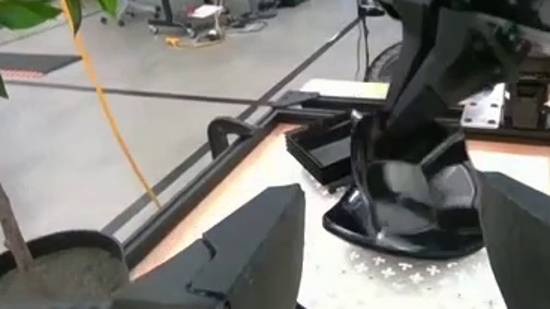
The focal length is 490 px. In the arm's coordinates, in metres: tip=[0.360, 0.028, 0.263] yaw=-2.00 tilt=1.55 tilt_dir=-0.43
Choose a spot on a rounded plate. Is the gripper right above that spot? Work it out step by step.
Rounded plate: pixel (406, 210)
Going straight down, the gripper lands: below the picture
Offset right in the picture ≈ 0.019 m
Offset up in the picture ≈ 0.135 m
Picture right, in the arm's axes = (cos(yaw), sin(yaw)) = (cos(-2.00), sin(-2.00)) = (-0.416, -0.909)
Picture up, in the arm's axes = (-sin(yaw), cos(yaw)) = (0.909, -0.416)
Move = offset right * picture right + offset up * picture up = 0.019 * (-0.416, -0.909) + 0.135 * (0.909, -0.416) = (0.115, -0.073) m
Target = tip + move = (0.360, 0.028) + (0.115, -0.073) = (0.475, -0.045) m
Distance to move = sqrt(0.115^2 + (-0.073)^2) = 0.136 m
Lined up (within 0.02 m)? 0.136 >= 0.02, so no
